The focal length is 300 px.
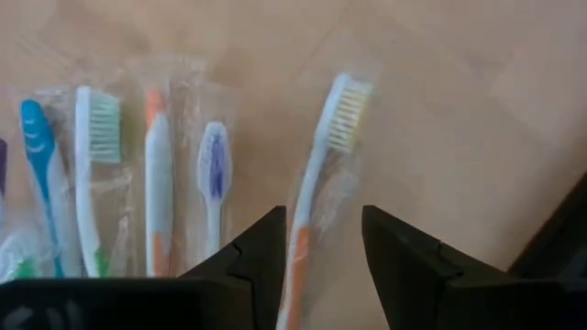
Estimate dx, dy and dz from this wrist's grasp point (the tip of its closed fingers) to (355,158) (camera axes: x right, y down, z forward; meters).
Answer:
(0.014, -0.022, 0.011)

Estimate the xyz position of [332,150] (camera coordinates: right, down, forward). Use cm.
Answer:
(1.5, -0.6, 12.0)

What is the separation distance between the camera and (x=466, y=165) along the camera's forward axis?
119mm

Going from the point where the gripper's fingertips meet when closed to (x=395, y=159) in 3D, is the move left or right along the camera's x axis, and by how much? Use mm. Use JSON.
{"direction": "right", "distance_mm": 30}

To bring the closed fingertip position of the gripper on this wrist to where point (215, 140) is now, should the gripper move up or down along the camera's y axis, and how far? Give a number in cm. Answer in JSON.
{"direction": "up", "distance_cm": 2.8}

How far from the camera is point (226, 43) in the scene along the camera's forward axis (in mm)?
117

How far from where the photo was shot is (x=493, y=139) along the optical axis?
0.387 ft

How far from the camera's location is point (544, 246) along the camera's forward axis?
120mm

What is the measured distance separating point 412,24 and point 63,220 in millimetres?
161

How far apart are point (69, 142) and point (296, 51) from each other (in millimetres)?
99

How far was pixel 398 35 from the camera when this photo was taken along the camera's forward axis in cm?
11.5

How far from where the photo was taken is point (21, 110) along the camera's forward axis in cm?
11.5

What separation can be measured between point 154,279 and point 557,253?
150 mm

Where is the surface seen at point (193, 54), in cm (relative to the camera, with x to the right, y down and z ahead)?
(-4.0, -4.5, 11.7)

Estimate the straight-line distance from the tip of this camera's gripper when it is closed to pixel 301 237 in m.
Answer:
0.018

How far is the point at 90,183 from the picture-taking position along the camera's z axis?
118 mm

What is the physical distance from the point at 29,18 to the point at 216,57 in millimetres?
77

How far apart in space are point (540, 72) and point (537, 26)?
0.059ft

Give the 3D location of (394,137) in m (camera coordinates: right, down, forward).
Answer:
(0.040, -0.011, 0.119)

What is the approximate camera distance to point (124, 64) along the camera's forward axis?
0.118 m

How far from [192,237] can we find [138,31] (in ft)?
0.282

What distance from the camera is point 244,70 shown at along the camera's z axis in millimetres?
118
